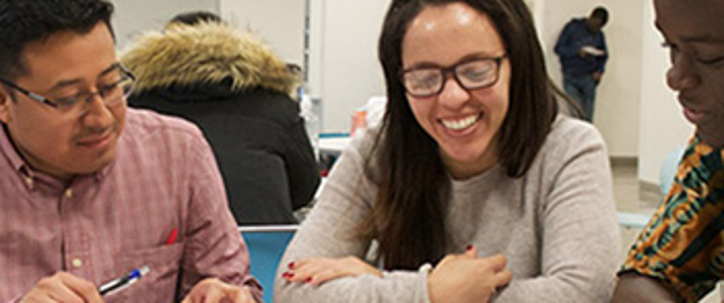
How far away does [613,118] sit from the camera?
13.7m

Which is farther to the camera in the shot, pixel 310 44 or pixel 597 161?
pixel 310 44

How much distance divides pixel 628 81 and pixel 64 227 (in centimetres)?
1217

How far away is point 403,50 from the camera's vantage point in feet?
6.99

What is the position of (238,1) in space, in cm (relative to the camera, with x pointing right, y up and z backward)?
(-150, 182, -1489)

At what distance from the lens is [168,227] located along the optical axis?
2.10 metres

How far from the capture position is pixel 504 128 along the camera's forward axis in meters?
2.12

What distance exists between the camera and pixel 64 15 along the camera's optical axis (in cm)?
190

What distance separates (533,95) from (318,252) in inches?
17.8

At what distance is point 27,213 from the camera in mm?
1950

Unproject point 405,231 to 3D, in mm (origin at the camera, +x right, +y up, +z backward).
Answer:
(74, -140, -2143)

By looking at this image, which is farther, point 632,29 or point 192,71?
point 632,29

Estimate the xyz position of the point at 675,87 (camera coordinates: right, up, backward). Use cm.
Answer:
(37, 7, -149)

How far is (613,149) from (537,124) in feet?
39.5

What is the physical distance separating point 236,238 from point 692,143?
821mm

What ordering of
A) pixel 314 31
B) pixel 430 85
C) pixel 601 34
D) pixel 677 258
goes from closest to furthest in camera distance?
pixel 677 258
pixel 430 85
pixel 314 31
pixel 601 34

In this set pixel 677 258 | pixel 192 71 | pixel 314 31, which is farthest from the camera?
pixel 314 31

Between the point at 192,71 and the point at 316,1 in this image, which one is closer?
the point at 192,71

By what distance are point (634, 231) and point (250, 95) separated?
1.34 m

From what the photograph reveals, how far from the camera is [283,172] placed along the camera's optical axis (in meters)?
3.56

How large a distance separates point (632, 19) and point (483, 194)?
11921 mm

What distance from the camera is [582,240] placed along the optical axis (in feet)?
6.42

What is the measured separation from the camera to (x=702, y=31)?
1422 millimetres
